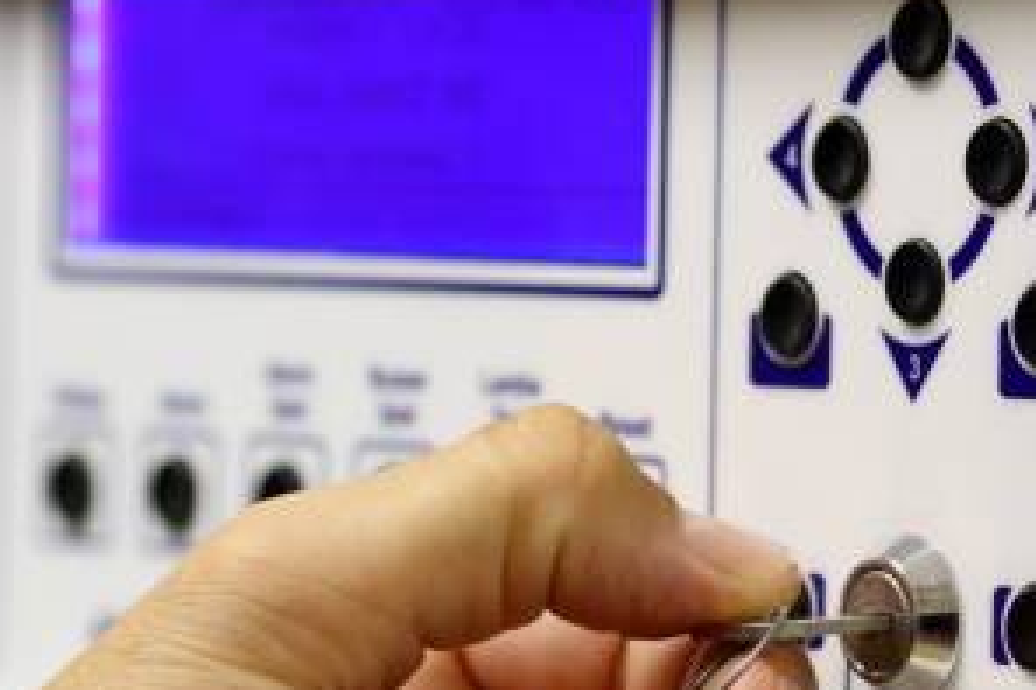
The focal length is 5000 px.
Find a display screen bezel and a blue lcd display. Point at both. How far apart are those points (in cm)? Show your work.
Display screen bezel: pixel (376, 264), depth ≈ 83.1 cm
Blue lcd display: pixel (362, 103), depth ≈ 83.3 cm
Difference in the image plane ≈ 2.7 cm
Depth difference = 83.3 - 83.1 = 0.2 cm
Distance = √(difference in the image plane² + depth difference²) = √(2.7² + 0.2²) = 2.7 cm
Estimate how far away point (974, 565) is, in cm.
75.0
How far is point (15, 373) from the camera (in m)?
0.885
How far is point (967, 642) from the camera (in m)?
0.752
